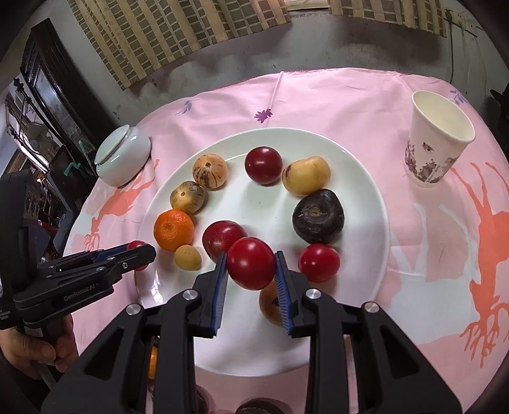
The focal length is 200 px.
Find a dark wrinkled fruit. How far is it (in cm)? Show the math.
Position in the image: (318, 217)
Edges: (294, 231), (342, 207)
Size in pixels = sqrt((342 - 294)^2 + (231 - 207)^2) = 54 px
Physical size: about 4.5 cm
Distance from the camera = focal length * physical size / size in pixels = 200 * 4.5 / 54 = 16.7 cm
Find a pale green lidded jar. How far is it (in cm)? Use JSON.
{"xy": [122, 156], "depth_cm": 30.8}
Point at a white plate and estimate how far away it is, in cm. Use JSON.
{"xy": [263, 203], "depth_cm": 20.8}
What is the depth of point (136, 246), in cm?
16.9
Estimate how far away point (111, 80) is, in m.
0.792
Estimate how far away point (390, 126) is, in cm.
19.8
